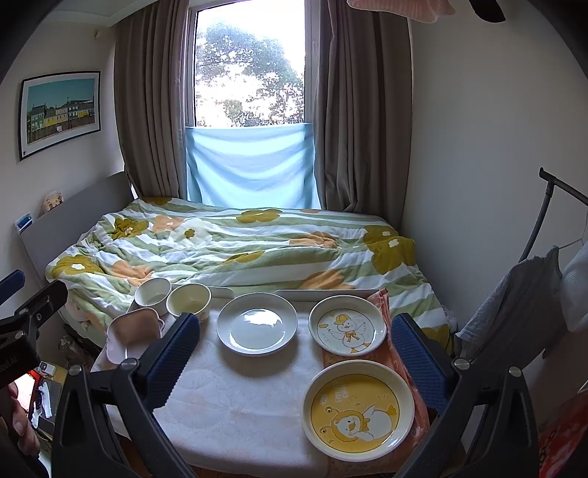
greater camera distance (the large yellow duck plate at pixel (358,408), the small duck plate at pixel (347,325)): The small duck plate.
estimated depth of the patterned orange cloth at pixel (389,353): 41 cm.
the large yellow duck plate at pixel (358,408) ↔ the patterned orange cloth at pixel (389,353) distance: 15 cm.
